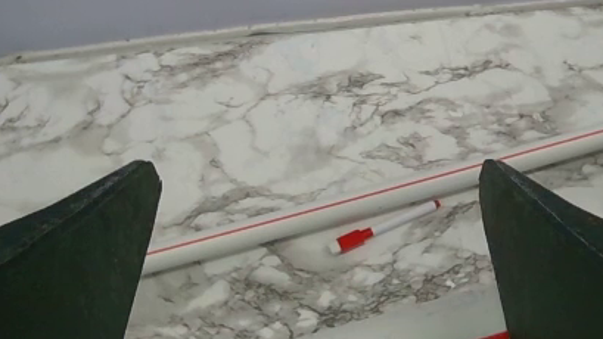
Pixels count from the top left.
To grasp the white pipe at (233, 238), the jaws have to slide left.
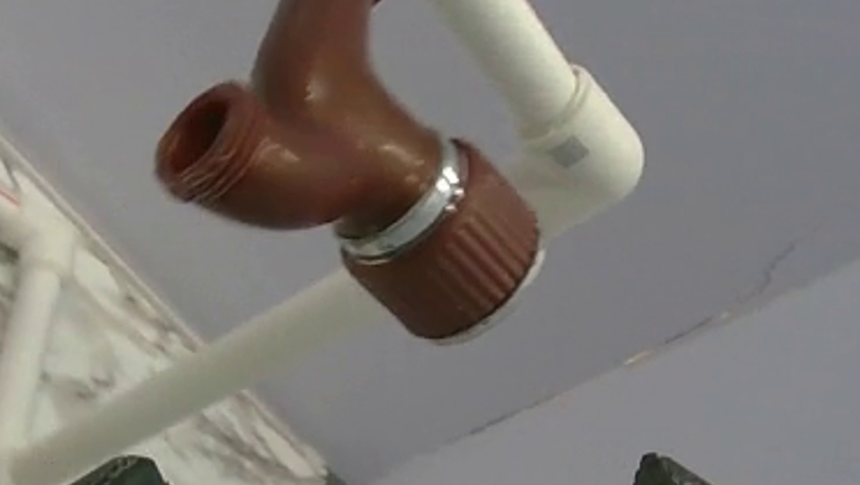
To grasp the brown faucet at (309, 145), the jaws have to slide left.
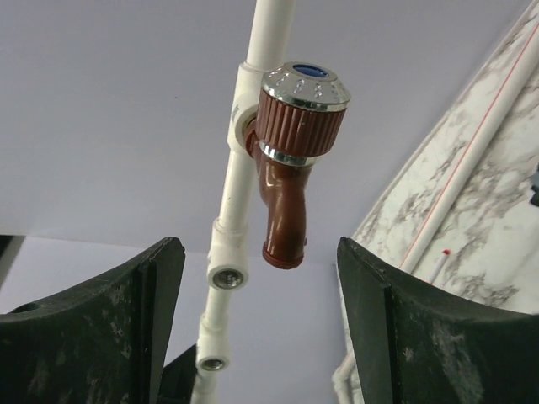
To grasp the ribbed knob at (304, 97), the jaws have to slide right.
